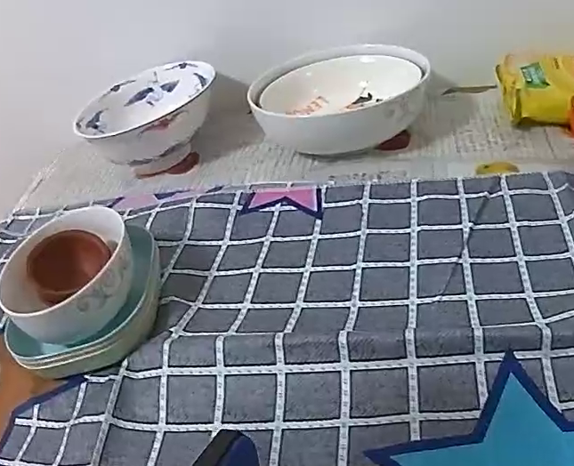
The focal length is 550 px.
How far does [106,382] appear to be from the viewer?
38.9 cm

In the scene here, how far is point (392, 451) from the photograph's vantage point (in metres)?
0.29

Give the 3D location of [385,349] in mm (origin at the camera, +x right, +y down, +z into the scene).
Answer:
(61, 73, 337)

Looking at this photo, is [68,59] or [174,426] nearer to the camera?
[174,426]

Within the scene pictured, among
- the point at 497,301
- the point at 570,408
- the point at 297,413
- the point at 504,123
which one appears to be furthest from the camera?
the point at 504,123

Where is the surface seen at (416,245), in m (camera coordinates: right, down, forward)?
(0.102, 0.009, 0.425)

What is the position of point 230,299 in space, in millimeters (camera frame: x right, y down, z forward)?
(-46, 50, 430)

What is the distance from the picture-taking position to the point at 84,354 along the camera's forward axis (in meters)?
0.38

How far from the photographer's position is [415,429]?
0.30m

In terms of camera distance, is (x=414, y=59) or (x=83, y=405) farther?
(x=414, y=59)

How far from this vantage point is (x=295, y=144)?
0.54 metres

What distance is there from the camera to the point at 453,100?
2.034ft

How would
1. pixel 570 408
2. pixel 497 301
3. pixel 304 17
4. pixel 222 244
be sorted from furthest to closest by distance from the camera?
pixel 304 17 > pixel 222 244 > pixel 497 301 > pixel 570 408

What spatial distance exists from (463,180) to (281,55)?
0.32 metres

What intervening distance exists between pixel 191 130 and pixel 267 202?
0.16 meters

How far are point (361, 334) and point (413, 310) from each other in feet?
0.17

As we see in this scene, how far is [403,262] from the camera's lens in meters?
0.41

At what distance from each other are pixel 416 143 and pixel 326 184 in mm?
118

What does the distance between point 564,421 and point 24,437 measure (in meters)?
0.39

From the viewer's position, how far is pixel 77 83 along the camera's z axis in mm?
736

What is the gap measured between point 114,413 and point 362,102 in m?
0.43

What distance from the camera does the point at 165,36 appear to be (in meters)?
0.68
